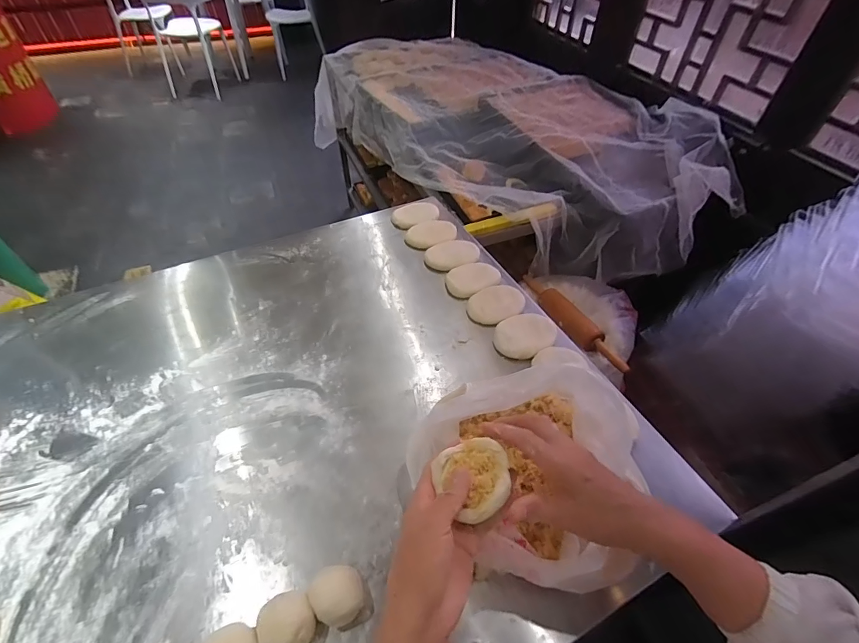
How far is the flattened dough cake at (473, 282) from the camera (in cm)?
74.7
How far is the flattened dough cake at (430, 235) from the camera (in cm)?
82.5
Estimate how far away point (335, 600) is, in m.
0.396
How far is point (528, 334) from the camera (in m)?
0.660
